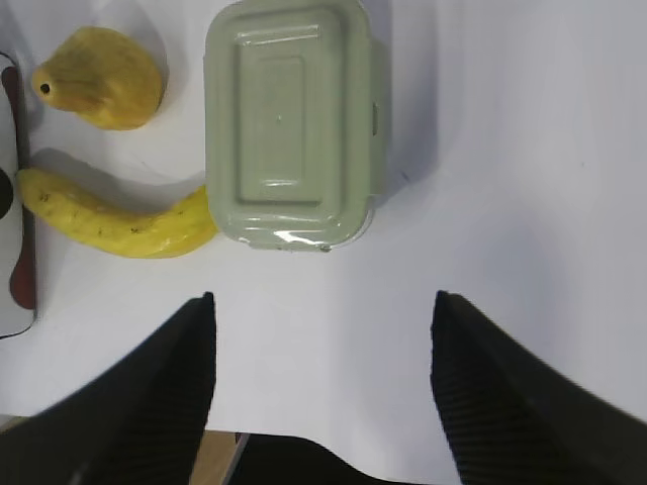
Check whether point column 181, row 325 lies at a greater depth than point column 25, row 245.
No.

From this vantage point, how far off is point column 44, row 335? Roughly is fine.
17 inches.

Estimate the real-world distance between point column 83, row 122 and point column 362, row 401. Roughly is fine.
12 inches.

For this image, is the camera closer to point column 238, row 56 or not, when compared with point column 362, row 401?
Yes.

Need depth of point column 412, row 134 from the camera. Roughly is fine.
12 inches.

